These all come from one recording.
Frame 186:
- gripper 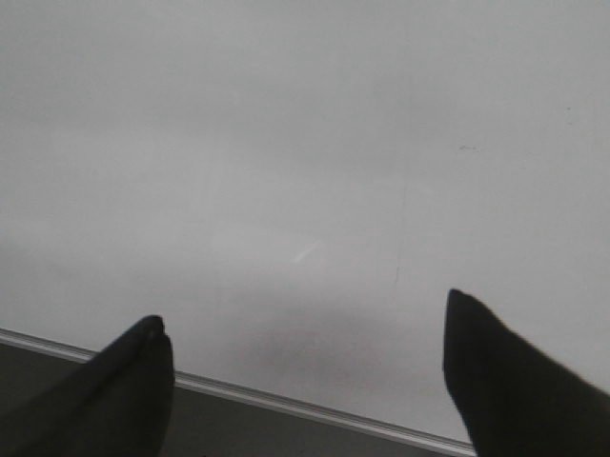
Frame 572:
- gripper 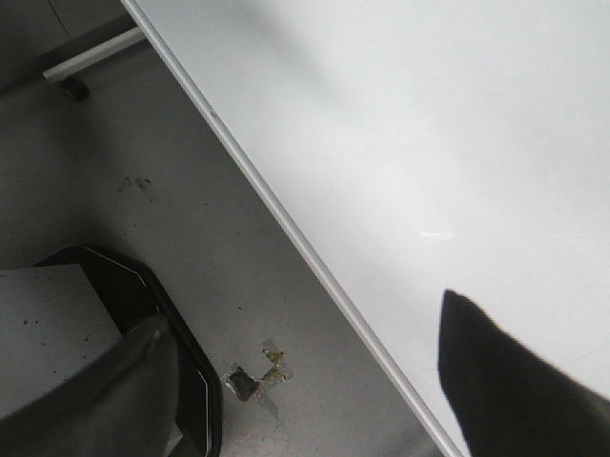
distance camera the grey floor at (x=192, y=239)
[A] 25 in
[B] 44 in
[B]
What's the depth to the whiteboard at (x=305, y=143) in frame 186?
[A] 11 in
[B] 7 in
[A]
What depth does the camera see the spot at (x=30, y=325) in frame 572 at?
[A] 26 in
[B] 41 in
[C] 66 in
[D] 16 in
[A]
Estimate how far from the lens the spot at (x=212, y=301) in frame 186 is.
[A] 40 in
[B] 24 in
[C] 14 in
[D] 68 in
[C]
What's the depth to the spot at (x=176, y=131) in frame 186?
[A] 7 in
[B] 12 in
[B]
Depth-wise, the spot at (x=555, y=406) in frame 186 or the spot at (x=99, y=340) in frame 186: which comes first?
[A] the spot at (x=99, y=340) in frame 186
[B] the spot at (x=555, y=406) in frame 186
[B]
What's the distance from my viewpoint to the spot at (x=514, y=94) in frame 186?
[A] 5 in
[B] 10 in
[B]
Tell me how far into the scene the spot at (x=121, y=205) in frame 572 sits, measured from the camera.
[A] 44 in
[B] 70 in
[A]
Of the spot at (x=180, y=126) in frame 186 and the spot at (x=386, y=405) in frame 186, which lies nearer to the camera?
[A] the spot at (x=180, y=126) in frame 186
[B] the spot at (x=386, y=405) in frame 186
[A]
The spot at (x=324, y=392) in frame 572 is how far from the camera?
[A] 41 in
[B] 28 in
[A]
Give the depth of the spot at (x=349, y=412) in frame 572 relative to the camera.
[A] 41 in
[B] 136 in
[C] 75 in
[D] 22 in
[A]
